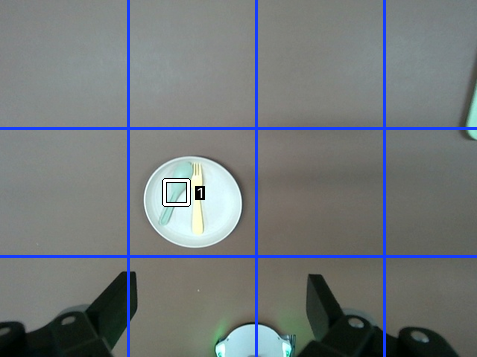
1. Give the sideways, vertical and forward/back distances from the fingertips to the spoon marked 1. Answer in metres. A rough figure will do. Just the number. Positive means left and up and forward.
+0.12, +0.00, +0.43
